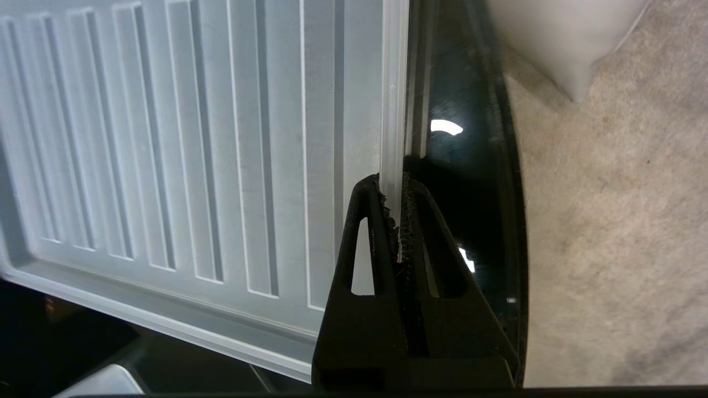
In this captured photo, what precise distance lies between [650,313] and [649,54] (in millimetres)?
338

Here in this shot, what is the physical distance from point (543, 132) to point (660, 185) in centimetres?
15.3

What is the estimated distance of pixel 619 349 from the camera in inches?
19.81

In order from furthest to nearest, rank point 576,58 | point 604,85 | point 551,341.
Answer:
point 551,341, point 604,85, point 576,58

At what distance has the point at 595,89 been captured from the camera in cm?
44.3

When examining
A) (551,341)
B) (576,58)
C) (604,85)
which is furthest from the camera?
(551,341)

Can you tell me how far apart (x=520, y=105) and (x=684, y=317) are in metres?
0.357

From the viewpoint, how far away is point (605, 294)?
19.43 inches

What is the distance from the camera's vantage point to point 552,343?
21.04 inches

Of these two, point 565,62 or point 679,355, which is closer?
point 565,62

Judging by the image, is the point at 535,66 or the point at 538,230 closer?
the point at 535,66

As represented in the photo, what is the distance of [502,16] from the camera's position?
14.90 inches

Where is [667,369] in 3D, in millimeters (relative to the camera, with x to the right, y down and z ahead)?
(438, 240, 487)

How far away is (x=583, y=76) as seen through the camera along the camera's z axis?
38.7cm

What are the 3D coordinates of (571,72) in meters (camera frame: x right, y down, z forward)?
(0.237, -0.134, 0.383)

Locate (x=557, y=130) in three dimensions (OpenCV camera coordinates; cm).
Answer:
(27.0, -8.7, 46.7)

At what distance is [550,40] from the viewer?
369 mm

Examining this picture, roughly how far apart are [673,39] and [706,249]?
0.259 m

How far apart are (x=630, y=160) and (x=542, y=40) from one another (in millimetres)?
208

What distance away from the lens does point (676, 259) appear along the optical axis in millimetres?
455

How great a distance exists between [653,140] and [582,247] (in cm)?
15.9

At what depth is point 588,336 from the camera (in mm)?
514

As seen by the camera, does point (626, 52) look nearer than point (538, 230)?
Yes
